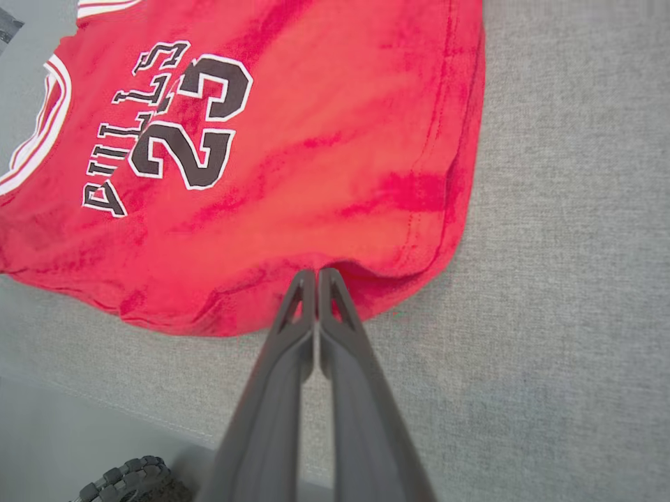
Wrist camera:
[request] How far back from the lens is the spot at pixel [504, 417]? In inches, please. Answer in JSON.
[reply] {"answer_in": 6.5}
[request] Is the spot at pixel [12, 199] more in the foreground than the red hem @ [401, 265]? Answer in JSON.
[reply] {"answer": false}
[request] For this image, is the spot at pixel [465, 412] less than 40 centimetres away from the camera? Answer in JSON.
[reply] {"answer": true}
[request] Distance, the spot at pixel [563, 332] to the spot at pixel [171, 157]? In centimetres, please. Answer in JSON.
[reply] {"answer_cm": 25.3}
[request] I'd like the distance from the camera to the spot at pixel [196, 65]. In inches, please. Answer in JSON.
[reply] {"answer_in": 9.0}
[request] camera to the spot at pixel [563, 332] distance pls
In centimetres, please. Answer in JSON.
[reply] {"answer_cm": 16.0}
